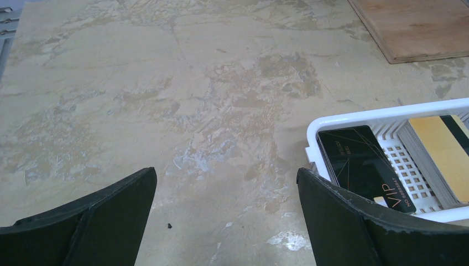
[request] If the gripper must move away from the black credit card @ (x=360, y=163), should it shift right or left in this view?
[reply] Left
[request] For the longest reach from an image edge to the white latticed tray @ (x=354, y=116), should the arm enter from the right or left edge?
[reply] Left
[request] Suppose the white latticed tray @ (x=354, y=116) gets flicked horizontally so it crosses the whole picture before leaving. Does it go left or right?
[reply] Left
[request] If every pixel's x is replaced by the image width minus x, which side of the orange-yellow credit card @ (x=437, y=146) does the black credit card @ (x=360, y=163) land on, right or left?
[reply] Right
